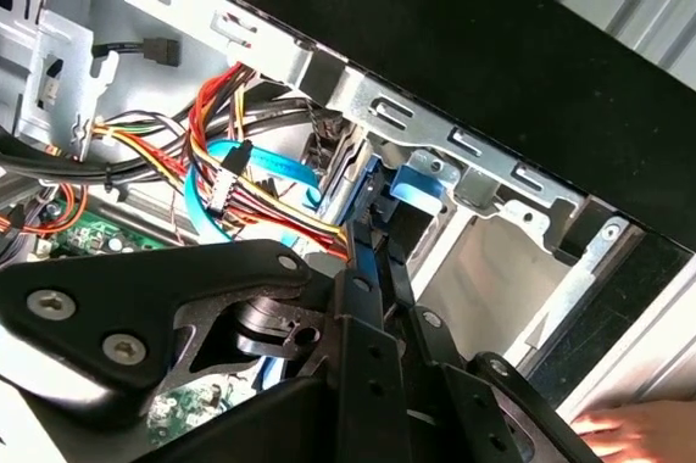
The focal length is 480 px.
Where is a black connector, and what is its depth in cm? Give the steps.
Position in the image: (163, 51)
Opposite edges: (142, 52), (181, 52)
Span in the image = 181 - 142 = 39 px
Actual span ≈ 2.1 cm
Distance from the camera = focal length · actual span / span in the image = 480 · 2.1 / 39 = 25.8 cm
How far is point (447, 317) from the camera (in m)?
0.286
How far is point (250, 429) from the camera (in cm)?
7.2
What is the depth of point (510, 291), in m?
0.220
